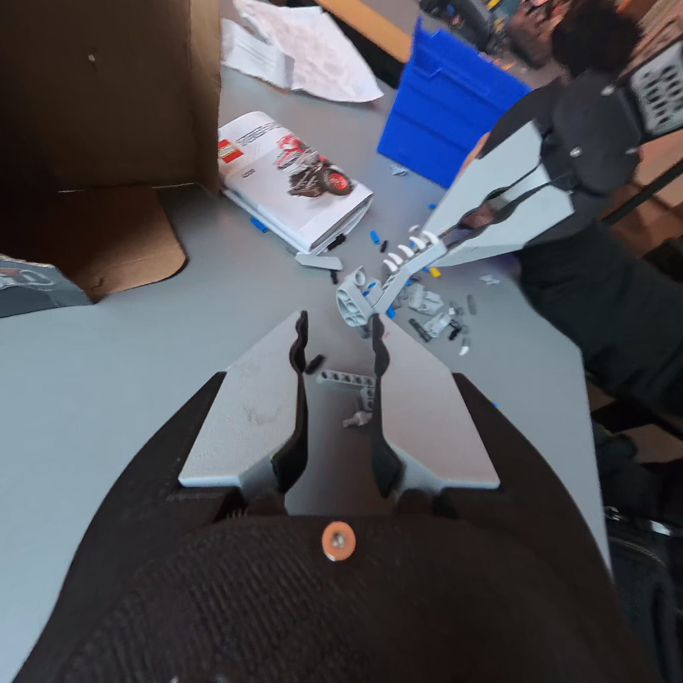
range to pixel (247, 255): 21.8 centimetres
range to the instruction booklet @ (292, 177): 24.5 centimetres
range to the open cardboard box @ (111, 92): 16.0 centimetres
